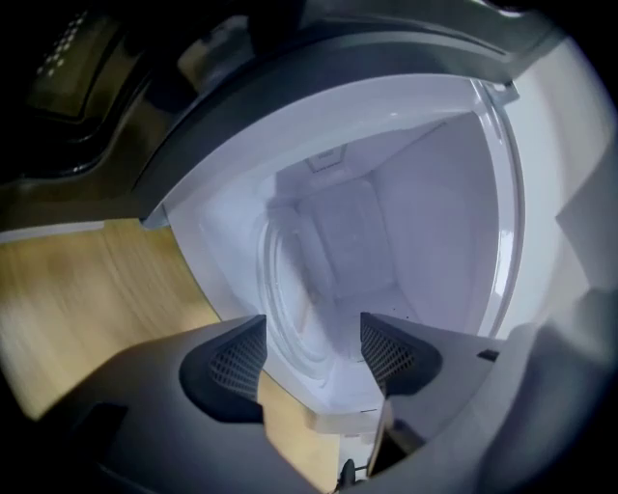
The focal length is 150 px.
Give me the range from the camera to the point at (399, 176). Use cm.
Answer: 20.1
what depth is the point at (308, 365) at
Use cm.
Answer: 13.8
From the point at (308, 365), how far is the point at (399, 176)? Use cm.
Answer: 29.4
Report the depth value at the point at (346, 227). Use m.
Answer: 0.331
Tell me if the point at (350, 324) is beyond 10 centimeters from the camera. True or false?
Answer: True.
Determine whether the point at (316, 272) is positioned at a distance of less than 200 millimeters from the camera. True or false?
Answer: False.
